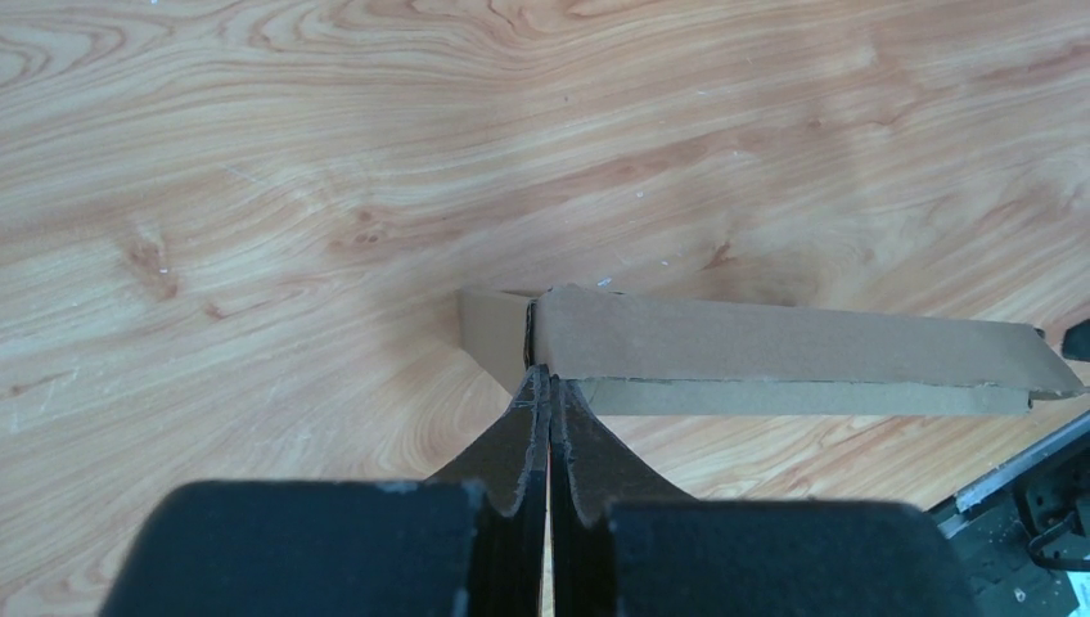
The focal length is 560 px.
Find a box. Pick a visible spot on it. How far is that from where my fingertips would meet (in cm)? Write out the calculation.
Where the fingertips would meet: at (549, 378), depth ≈ 14.9 cm
Box: at (660, 356), depth ≈ 14.3 cm
Ahead = object depth - fingertip depth = 14.3 - 14.9 = -0.6 cm
Right of the fingertips ≈ 2.8 cm
Down from the fingertips ≈ -0.6 cm
Distance = √(ahead² + right² + down²) = √((-0.6)² + 2.8² + (-0.6)²) = 2.9 cm
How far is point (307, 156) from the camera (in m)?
0.26
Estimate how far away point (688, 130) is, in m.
0.32
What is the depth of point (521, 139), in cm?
28.9
